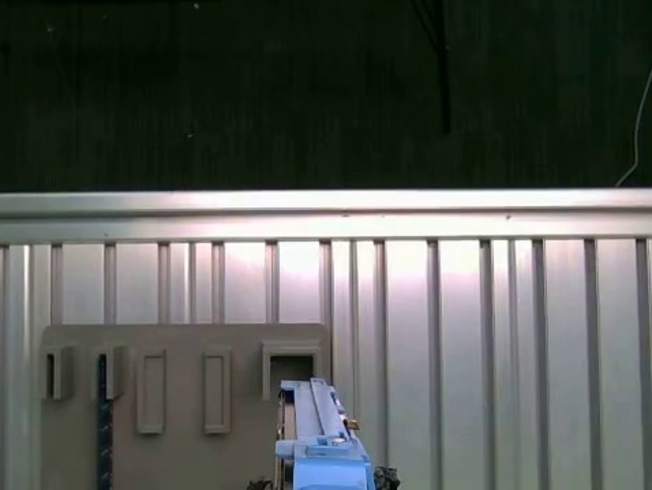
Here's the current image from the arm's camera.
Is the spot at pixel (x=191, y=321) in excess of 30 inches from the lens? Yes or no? no
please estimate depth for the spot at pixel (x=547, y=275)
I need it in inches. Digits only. 16.2
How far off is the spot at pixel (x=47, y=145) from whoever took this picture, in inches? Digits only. 46.6
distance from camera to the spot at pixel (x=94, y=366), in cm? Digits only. 35.4
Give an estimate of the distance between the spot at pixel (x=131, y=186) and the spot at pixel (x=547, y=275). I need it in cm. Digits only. 99.4
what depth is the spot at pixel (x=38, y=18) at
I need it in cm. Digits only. 121.6
